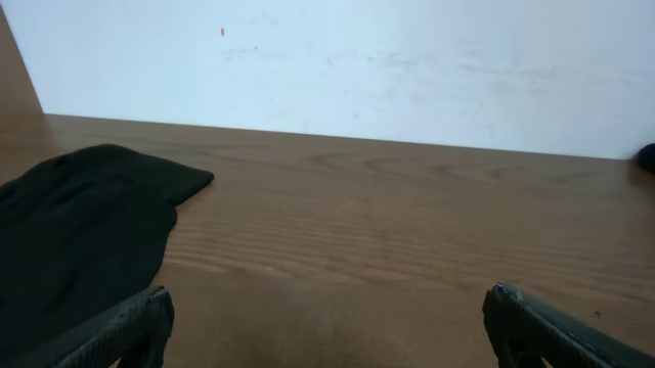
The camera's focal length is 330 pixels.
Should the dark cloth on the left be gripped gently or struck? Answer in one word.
Gently
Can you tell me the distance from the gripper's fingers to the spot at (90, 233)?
13.7 inches
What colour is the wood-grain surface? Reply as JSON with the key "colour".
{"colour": "brown"}
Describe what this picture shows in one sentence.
A dark piece of cloth lies at the left of a brown wood-grain surface in front of a pale wall, with two black gripper fingers at the bottom and a small part of a dark object at the right edge.
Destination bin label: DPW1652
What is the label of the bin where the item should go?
The item should go in the bin labelled DPW1652.
